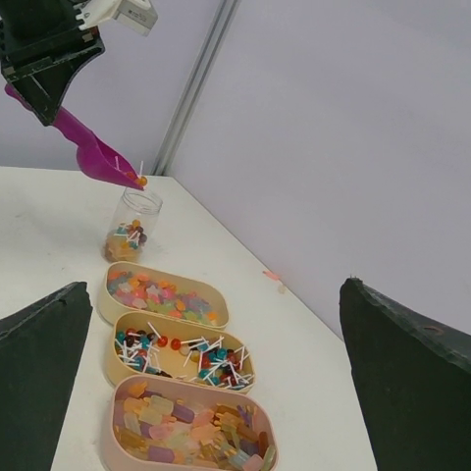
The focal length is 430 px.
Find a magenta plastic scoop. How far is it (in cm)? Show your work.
Position in the image: (102, 164)
Edge pixels: (82, 171), (105, 143)
Size in the image = √((105 − 82)² + (171 − 143)²) = 36 px
Real size ≈ 4.6 cm
Distance from the camera = focal length × real size ÷ size in the image = 430 × 4.6 ÷ 36 = 54.9 cm
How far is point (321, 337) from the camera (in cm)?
77.1
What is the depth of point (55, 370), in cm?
11.6
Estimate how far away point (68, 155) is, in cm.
91.5
